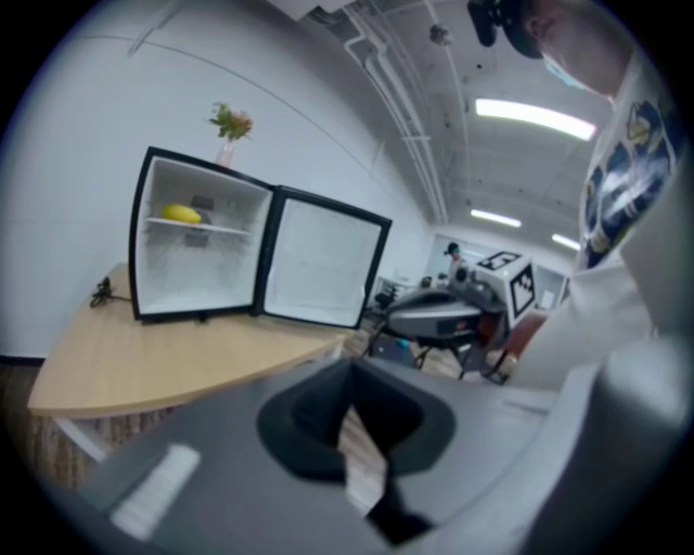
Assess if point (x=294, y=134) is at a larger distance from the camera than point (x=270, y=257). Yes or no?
yes
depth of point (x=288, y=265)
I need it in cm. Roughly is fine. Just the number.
53
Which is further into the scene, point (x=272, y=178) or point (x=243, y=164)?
point (x=272, y=178)
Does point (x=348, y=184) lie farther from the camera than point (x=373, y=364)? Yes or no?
yes
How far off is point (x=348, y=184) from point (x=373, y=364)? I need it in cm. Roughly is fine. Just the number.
202
